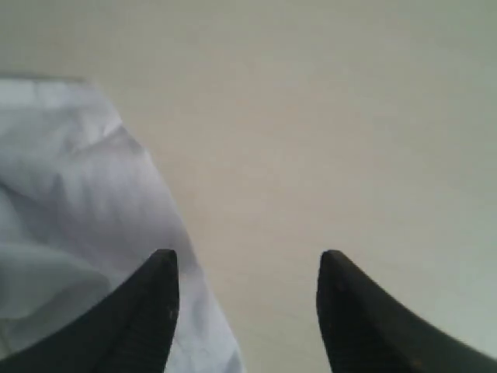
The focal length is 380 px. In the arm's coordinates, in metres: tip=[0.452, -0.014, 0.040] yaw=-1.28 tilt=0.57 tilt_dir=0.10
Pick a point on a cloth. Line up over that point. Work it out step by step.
Cloth: pixel (59, 186)
Where the gripper would land: (228, 265)
Offset right in the picture ≈ -0.074 m
Offset up in the picture ≈ 0.034 m
Picture right, in the arm's axes = (cos(yaw), sin(yaw)) = (cos(-1.28), sin(-1.28)) = (0.287, -0.958)
Picture up, in the arm's axes = (-sin(yaw), cos(yaw)) = (0.958, 0.287)
Move = offset right * picture right + offset up * picture up = -0.074 * (0.287, -0.958) + 0.034 * (0.958, 0.287) = (0.011, 0.081) m
Target = tip + move = (0.452, -0.014) + (0.011, 0.081) = (0.463, 0.067) m
Length of the move = sqrt(0.011^2 + 0.081^2) = 0.082 m
Already lined up (within 0.02 m)? 0.082 >= 0.02, so no
